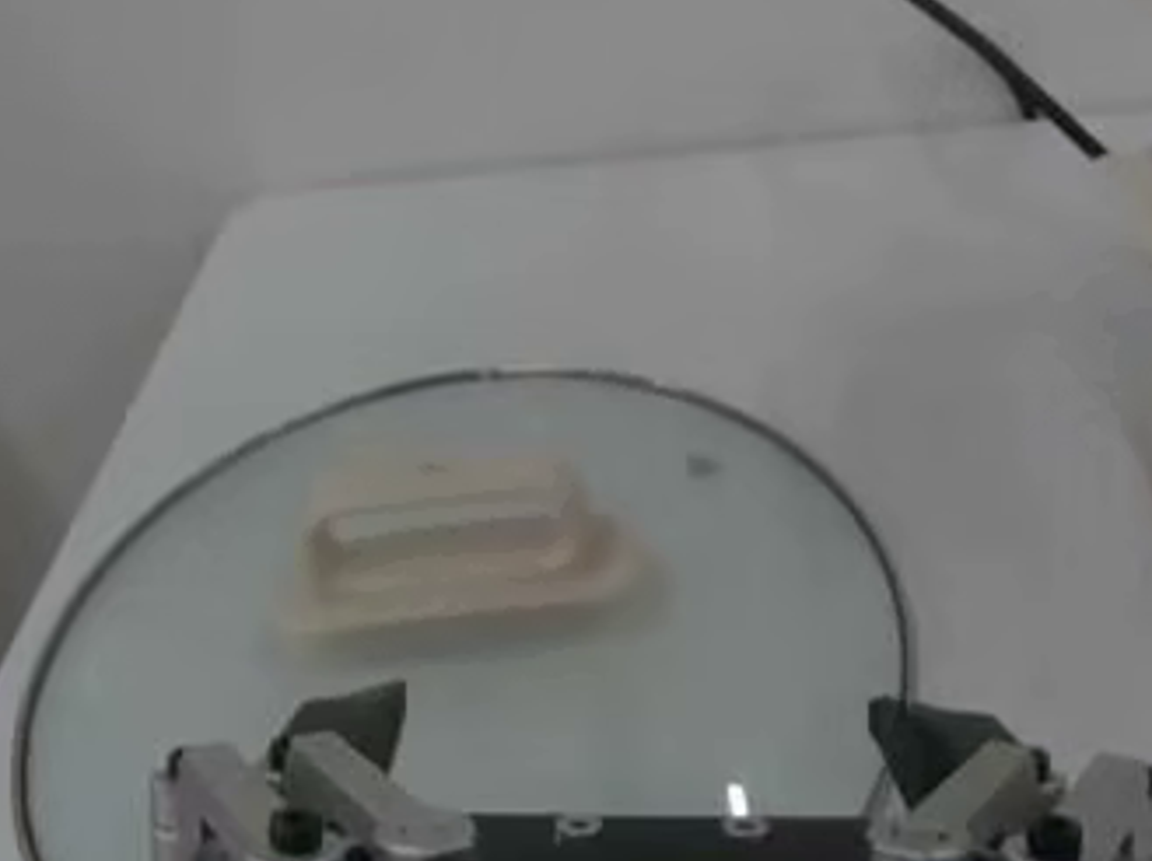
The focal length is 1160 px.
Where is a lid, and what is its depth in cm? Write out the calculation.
Pixel: (547, 544)
Opposite edges: (14, 782), (866, 527)
Span in the image = √((866 - 14)² + (782 - 527)²) = 889 px
Physical span ≈ 28.6 cm
Distance from the camera = focal length · physical span / span in the image = 1160 · 28.6 / 889 = 37.3 cm
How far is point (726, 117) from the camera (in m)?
0.633
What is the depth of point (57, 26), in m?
0.589
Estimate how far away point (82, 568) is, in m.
0.418
